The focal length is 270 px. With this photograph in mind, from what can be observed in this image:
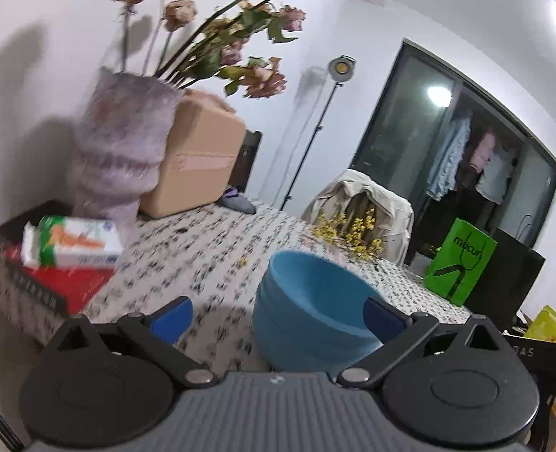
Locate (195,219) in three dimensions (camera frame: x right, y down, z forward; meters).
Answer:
(-0.184, -0.015, 0.578)

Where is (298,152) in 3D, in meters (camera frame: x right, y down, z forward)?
(0.162, -0.574, 2.028)

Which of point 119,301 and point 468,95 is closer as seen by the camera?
point 119,301

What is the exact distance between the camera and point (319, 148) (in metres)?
2.039

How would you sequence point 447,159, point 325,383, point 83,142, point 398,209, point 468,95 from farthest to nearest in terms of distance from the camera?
point 447,159 → point 468,95 → point 398,209 → point 83,142 → point 325,383

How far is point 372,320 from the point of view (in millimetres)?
123

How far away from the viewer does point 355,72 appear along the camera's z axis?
193.3cm

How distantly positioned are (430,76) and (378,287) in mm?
2331

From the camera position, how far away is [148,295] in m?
0.301

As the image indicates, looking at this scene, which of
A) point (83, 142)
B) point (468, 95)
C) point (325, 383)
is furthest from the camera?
point (468, 95)

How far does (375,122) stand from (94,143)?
2296mm

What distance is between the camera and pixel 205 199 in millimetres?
634

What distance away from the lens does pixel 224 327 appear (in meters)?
0.311

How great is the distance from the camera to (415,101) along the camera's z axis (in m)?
2.031

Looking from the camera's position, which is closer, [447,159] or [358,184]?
[358,184]

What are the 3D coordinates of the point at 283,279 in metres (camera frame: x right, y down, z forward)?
(0.007, 0.064, 0.322)

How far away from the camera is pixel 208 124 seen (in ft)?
1.590

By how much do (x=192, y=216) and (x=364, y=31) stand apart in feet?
7.631

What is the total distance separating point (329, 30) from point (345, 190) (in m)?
1.412

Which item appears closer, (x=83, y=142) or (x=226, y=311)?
(x=83, y=142)

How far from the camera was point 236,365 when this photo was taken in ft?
0.861

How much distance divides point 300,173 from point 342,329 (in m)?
1.930

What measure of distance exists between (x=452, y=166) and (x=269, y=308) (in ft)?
10.108
